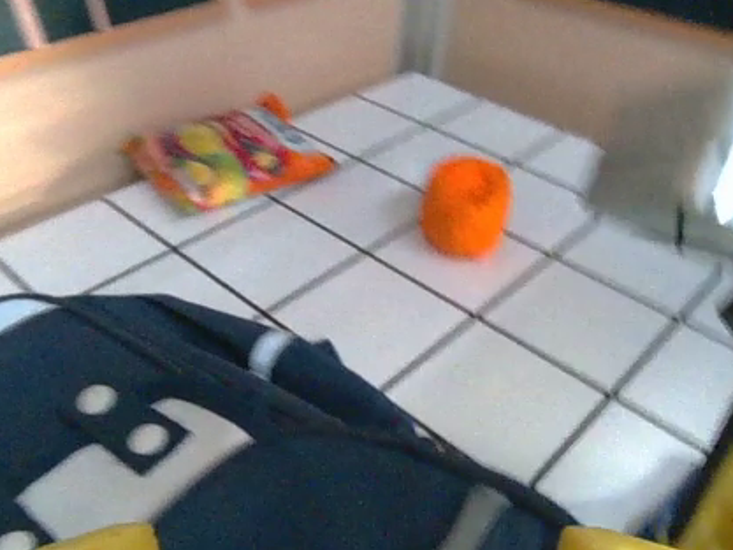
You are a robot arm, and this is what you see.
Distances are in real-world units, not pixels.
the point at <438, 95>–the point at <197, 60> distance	10.4 in
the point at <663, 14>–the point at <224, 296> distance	19.0 in
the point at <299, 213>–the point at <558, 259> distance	8.0 in
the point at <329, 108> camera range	28.1 in
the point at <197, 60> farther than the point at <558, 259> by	3.6 in
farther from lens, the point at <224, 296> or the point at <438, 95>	The point at <438, 95>
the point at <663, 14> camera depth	25.7 in
